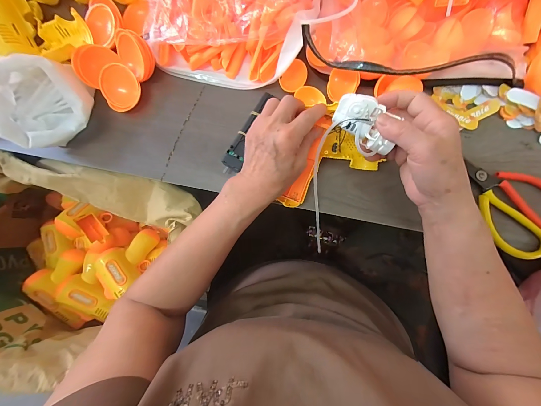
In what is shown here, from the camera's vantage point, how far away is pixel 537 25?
25.9 centimetres

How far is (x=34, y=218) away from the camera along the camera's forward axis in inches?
23.32

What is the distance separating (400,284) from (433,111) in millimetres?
301

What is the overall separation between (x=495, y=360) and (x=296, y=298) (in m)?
0.197

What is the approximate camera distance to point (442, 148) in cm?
20.5

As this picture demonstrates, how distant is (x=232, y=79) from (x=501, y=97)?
1.106 feet

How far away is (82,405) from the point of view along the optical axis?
0.162 metres

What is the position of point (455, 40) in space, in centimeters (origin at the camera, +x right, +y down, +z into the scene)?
(20.7, -18.2, 26.3)

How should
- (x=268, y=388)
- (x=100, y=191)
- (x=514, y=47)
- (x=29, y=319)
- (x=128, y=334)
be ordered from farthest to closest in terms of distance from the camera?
(x=29, y=319) → (x=100, y=191) → (x=514, y=47) → (x=128, y=334) → (x=268, y=388)

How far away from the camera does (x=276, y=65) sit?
0.311 meters

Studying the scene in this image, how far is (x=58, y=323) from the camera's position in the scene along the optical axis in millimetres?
457

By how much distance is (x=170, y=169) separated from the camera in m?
0.331

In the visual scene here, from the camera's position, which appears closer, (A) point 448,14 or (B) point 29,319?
(A) point 448,14

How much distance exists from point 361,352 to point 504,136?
310mm

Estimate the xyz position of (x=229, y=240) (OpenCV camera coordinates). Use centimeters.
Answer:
(-4.7, 4.3, 26.7)

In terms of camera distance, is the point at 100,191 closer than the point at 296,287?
No

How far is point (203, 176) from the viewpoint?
1.068 feet

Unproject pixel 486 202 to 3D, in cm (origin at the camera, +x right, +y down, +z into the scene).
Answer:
(25.3, -0.1, 27.5)

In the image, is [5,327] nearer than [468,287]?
No

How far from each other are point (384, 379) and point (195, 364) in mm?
151

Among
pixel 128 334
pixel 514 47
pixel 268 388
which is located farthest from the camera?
pixel 514 47

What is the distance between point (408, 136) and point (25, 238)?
0.822 metres

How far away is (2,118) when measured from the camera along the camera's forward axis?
31.4 centimetres
